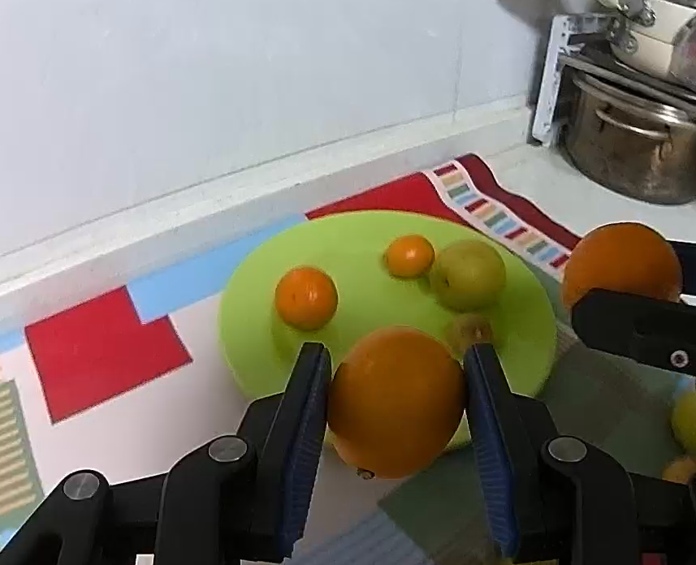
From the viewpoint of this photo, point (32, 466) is 0.239 meters away.
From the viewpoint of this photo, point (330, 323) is 0.334 meters away.
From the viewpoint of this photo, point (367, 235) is 0.393 meters away.
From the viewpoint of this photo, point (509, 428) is 0.088 meters away.
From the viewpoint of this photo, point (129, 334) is 0.318 meters away.
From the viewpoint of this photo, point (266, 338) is 0.309 meters away.
